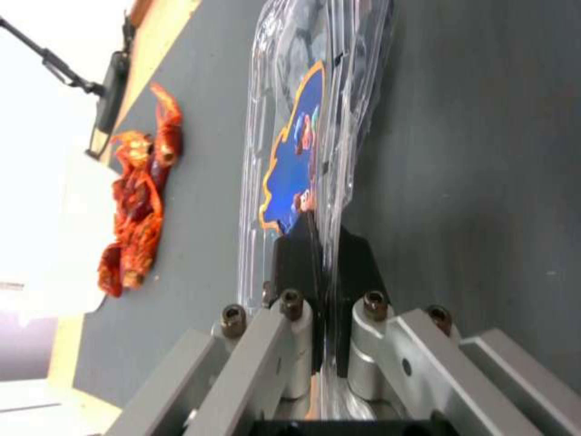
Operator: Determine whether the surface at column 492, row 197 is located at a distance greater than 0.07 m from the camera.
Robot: yep
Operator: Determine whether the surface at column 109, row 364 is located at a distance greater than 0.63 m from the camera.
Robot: nope
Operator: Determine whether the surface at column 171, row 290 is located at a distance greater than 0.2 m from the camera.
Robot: yep
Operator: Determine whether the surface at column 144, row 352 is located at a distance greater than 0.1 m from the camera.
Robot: yep
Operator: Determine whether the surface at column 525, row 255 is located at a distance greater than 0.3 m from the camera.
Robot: nope
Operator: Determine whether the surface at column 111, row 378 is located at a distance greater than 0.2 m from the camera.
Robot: yep
